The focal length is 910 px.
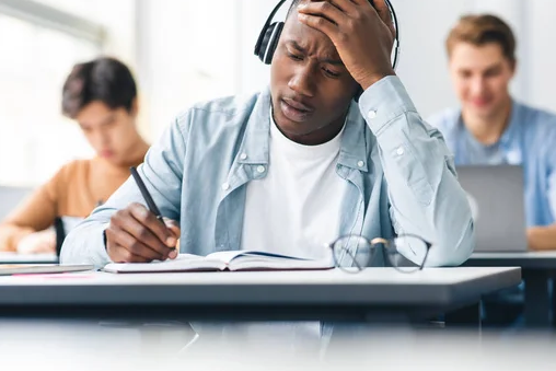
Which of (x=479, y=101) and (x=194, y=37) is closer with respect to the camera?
(x=479, y=101)

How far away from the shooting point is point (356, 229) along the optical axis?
68.4 inches

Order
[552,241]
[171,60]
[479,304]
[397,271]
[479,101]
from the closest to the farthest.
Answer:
[397,271]
[479,304]
[552,241]
[479,101]
[171,60]

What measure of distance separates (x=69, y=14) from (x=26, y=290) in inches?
170

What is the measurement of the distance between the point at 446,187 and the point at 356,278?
54cm

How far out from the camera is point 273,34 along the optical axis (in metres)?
1.86

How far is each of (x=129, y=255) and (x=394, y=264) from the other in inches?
16.2

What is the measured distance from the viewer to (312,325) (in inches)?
64.8

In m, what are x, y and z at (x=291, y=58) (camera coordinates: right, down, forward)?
(0.03, -0.24, 1.72)

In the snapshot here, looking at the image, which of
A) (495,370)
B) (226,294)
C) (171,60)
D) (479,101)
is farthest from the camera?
(171,60)

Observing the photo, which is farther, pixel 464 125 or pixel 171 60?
pixel 171 60

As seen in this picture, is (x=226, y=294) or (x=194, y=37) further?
(x=194, y=37)

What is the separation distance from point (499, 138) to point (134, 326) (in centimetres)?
214

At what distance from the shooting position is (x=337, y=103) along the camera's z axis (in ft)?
5.77

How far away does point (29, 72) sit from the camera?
15.8 ft

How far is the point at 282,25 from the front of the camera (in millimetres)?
1871

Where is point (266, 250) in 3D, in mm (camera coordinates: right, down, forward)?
(-22, 124, 1744)

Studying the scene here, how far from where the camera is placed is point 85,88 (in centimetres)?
342

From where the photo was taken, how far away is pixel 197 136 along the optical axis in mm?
1799

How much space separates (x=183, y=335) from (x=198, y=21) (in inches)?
168

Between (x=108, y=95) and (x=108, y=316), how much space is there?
8.02 ft

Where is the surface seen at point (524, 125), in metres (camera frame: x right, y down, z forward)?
(0.93, -0.23, 3.41)

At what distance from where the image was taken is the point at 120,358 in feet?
1.52
